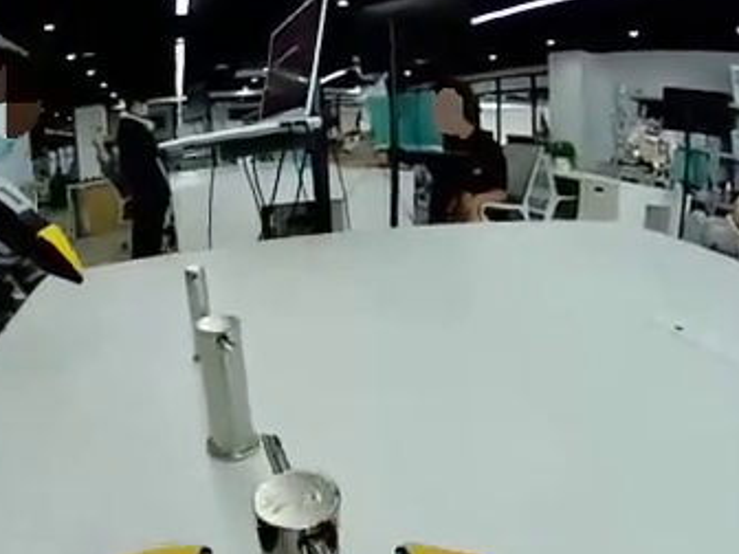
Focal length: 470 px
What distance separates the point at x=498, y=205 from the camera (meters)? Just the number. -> 2.25
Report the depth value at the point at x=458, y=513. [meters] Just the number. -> 0.17
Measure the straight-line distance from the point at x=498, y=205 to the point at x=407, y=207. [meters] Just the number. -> 0.45
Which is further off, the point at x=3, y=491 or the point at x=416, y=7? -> point at x=416, y=7
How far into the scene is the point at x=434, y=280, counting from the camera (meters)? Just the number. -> 0.48
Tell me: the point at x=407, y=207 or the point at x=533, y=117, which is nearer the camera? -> point at x=407, y=207
